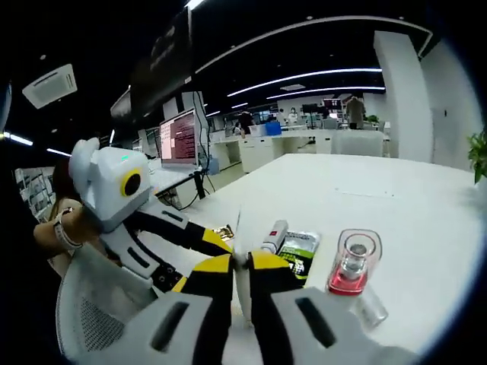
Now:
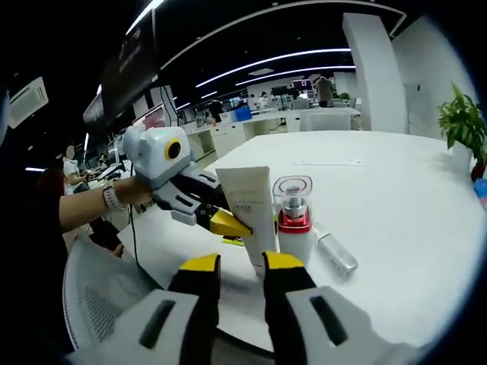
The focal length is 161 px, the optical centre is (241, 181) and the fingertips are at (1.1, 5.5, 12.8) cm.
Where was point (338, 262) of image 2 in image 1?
[370, 312]
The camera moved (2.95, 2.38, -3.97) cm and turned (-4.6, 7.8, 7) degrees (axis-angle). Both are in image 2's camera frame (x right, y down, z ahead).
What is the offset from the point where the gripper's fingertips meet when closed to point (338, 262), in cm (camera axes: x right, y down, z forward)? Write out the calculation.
Match in image 1: (370, 312)
Lens distortion: too large to triangulate
Depth ≈ 18.2 cm
Right of the camera ≈ 14.2 cm
Down from the camera ≈ 11.8 cm
From the fingertips = (right, down, depth) - fingertips = (14.2, 11.8, 18.2) - (1.1, 5.5, 12.8) = (13.1, 6.3, 5.4) cm
Would the fingertips close on that exact spot? no
